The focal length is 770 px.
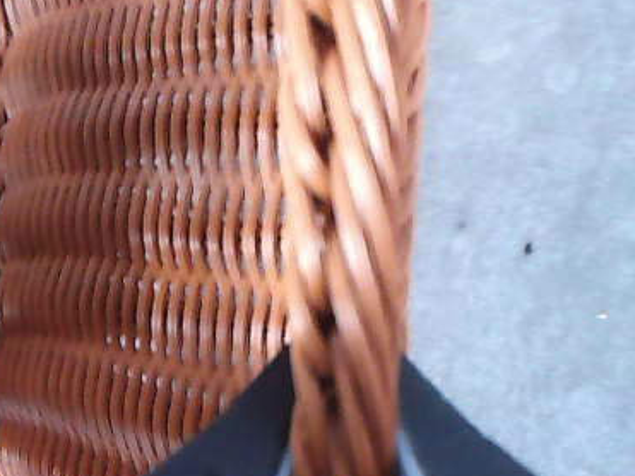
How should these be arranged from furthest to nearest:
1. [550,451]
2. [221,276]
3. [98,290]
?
[550,451]
[98,290]
[221,276]

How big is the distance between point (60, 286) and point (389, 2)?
0.571ft

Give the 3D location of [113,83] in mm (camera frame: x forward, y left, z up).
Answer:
(222, 58, 45)

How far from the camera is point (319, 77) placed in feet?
0.30

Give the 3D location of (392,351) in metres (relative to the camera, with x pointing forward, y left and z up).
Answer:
(0.094, -0.009, -0.014)

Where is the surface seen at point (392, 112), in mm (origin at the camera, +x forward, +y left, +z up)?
(91, -9, 15)

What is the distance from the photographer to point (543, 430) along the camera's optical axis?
245mm

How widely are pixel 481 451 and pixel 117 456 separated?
5.69 inches

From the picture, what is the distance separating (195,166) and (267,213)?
0.03 metres

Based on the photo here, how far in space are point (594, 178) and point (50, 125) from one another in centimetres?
17.3

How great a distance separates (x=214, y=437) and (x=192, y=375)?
4.19 inches

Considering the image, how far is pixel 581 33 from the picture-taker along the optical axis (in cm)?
25.2

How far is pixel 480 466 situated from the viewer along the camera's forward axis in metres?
0.09

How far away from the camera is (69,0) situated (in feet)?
0.77

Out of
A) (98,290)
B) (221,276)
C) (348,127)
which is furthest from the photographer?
(98,290)

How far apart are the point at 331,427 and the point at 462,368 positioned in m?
0.17

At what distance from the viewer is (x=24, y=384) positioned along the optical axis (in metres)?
0.24

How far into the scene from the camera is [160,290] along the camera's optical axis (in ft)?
0.68

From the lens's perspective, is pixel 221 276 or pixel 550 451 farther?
pixel 550 451

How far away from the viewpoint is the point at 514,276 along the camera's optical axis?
0.25 m

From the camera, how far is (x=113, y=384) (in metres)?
0.22

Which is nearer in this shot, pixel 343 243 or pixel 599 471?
pixel 343 243

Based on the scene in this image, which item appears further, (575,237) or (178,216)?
(575,237)
